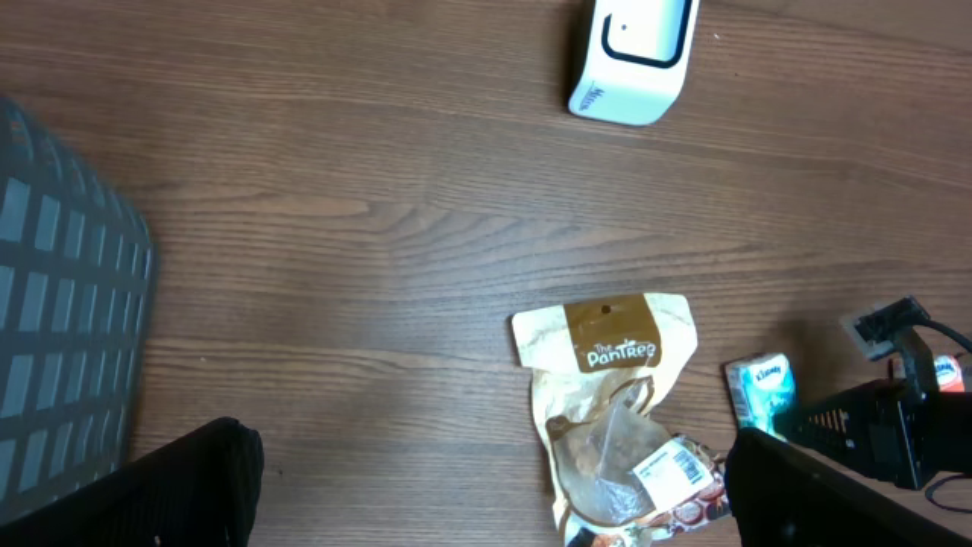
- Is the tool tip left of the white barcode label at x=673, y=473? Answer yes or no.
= yes
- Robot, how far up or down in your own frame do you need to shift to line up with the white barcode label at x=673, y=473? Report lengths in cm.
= down 22.3
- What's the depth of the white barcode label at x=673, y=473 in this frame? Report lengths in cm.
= 36.8
